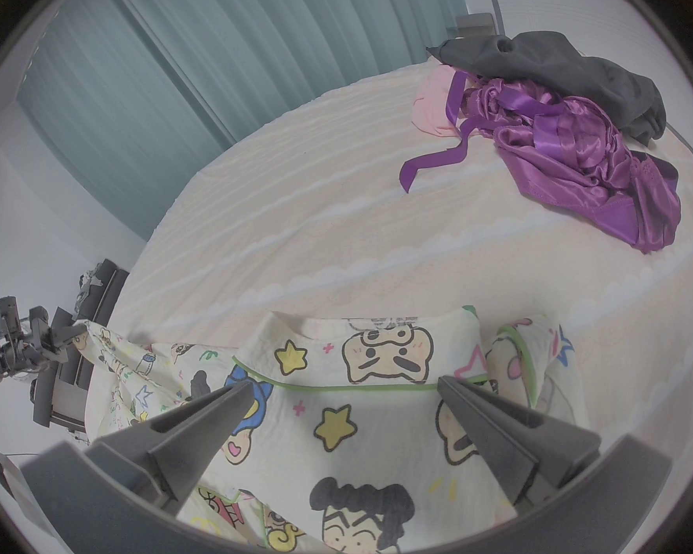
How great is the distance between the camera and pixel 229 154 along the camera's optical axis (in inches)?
29.81

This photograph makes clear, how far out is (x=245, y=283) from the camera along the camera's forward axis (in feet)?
0.640

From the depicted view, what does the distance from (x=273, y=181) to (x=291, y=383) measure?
0.328 meters

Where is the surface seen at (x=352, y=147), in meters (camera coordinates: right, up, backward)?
(0.010, 0.197, -0.278)

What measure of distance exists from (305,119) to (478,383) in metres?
0.742

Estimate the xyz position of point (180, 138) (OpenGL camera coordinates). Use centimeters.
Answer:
(-114.4, 97.9, -97.6)

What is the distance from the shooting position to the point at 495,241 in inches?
4.85

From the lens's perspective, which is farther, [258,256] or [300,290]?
[258,256]

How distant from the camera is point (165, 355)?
186 millimetres

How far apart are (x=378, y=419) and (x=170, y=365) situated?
23.7cm

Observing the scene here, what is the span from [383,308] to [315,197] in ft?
0.549

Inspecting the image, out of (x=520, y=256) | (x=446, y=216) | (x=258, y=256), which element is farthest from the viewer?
(x=258, y=256)

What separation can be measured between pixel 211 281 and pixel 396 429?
256mm

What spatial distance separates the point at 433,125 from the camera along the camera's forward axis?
0.219m

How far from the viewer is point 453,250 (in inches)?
5.17

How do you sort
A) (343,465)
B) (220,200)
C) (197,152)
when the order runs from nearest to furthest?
(343,465) < (220,200) < (197,152)

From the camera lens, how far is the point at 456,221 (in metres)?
0.142

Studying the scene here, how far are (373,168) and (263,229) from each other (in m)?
0.154

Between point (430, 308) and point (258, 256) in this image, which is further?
point (258, 256)

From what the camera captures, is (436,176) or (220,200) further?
(220,200)

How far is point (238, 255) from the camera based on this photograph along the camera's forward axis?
0.232m

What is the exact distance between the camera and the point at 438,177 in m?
0.175

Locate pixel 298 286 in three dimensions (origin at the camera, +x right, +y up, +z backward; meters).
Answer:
(-0.039, -0.008, -0.164)
